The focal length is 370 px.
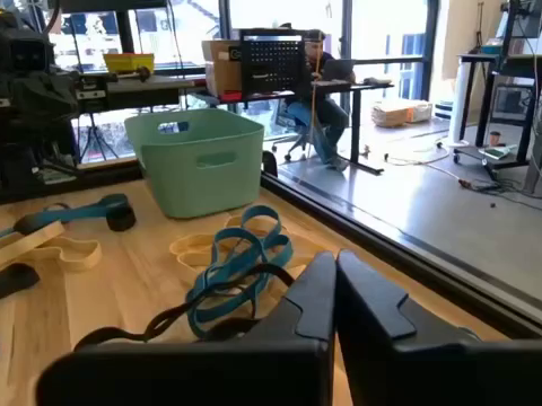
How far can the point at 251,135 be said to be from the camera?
525 millimetres

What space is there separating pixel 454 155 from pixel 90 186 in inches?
143.06

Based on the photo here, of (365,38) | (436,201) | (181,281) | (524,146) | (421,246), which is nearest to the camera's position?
(181,281)

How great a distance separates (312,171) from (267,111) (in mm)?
863

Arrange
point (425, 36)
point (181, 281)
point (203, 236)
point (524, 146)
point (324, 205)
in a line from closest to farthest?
point (181, 281) < point (203, 236) < point (324, 205) < point (524, 146) < point (425, 36)

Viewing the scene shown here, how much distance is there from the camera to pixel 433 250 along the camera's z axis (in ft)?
6.740

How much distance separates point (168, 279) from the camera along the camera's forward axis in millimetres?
414

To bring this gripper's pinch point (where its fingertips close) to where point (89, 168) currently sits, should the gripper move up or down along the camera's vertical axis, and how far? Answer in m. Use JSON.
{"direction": "up", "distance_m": 0.087}

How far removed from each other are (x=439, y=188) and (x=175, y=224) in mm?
2798

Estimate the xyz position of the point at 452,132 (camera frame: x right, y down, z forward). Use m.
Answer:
(2.013, -0.784, 3.895)

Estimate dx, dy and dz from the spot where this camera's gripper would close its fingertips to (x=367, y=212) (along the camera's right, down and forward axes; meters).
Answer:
(0.677, 0.050, 2.477)

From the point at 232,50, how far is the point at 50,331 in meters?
2.361

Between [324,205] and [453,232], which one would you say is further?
[453,232]

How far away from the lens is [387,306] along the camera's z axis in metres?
0.068

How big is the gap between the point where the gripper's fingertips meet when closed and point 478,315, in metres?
0.293

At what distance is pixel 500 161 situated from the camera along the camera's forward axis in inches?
119.01

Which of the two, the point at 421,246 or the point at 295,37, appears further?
the point at 295,37

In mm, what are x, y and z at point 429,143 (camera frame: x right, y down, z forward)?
(1818, -679, 4043)

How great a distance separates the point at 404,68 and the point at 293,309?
18.443 feet

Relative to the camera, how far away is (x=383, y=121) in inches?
181.74

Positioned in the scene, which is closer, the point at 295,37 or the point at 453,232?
the point at 453,232

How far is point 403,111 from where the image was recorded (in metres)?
4.683

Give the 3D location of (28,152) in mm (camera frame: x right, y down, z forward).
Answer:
(-405, -84, 648)

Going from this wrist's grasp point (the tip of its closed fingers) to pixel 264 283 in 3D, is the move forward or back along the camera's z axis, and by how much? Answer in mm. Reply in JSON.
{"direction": "forward", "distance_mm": 258}

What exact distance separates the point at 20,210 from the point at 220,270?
16.64 inches

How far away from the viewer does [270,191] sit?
643mm

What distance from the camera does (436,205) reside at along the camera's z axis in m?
2.602
